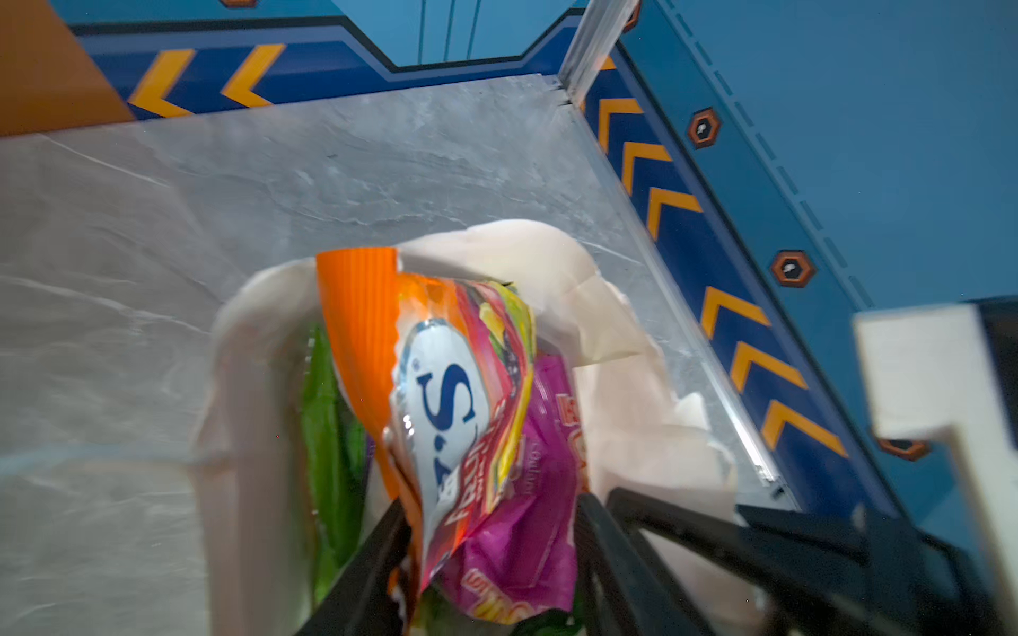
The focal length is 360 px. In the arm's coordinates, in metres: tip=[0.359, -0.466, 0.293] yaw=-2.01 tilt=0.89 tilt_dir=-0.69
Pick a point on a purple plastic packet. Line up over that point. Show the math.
Purple plastic packet: pixel (507, 577)
Going straight down, the gripper lands at: (406, 481)
Offset right in the image ≈ 0.039 m
Offset up in the image ≈ -0.037 m
Image right, in the arm's axes = (cos(yaw), sin(yaw)) = (cos(-2.01), sin(-2.01)) = (-0.425, -0.905)
Image up, in the arm's axes = (-sin(yaw), cos(yaw)) = (0.905, -0.425)
Move = offset right × image right + offset up × image up = 0.039 × (-0.425, -0.905) + (-0.037) × (0.905, -0.425) = (-0.050, -0.020) m
Target = tip + move = (0.359, -0.466) + (-0.050, -0.020) = (0.309, -0.486) m
Length of the move = √((-0.050)² + (-0.020)²) = 0.054 m
Lined up before moving (within 0.02 m)? 0.054 ≥ 0.02, so no
